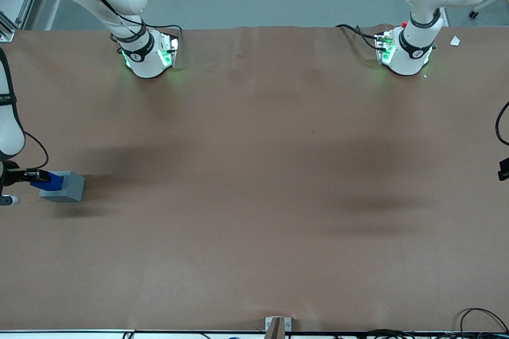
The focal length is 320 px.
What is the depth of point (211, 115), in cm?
123.2
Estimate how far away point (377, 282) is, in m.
1.000
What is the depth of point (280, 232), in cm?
106.2
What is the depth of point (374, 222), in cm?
106.7
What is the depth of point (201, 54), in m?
1.337
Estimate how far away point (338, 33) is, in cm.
135.9
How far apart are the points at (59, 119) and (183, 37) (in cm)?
59.9
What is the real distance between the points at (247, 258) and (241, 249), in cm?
3.4
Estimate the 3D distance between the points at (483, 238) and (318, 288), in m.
0.571
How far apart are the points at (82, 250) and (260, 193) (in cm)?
62.5
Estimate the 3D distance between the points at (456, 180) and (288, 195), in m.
0.599
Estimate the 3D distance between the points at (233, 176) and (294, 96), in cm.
40.3
